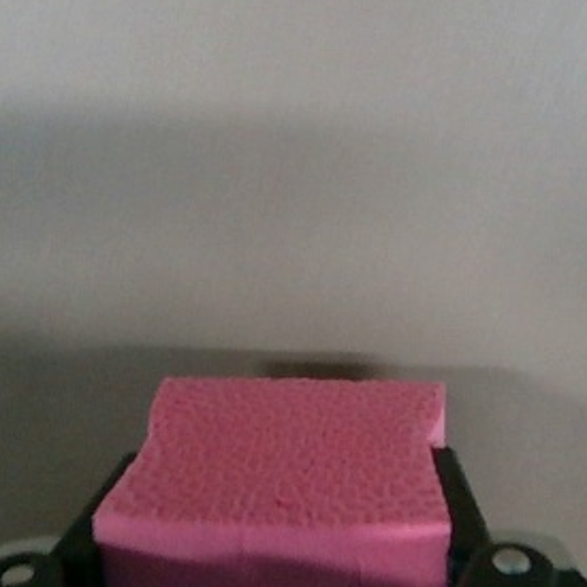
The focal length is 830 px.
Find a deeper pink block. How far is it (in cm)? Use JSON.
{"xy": [270, 532], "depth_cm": 12.0}
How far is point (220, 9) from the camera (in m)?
0.19
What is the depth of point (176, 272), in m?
0.20
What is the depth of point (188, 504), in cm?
12.6
